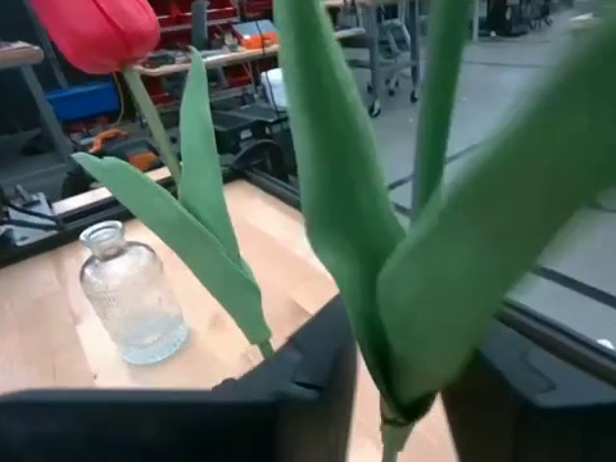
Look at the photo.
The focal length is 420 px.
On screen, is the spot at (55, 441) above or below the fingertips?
In the image, the spot at (55, 441) is below the fingertips.

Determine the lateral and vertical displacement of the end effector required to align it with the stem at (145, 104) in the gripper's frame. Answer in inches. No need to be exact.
Shift 4 inches left and 2 inches up.

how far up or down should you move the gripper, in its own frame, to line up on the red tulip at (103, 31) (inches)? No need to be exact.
Shift 3 inches up.

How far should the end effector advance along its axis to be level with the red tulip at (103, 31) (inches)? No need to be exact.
2 inches in the pointing direction.

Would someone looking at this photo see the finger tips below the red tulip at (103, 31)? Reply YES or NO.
YES.

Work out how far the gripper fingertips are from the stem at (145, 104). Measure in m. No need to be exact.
roughly 0.12 metres

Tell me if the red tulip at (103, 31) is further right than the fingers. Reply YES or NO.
NO

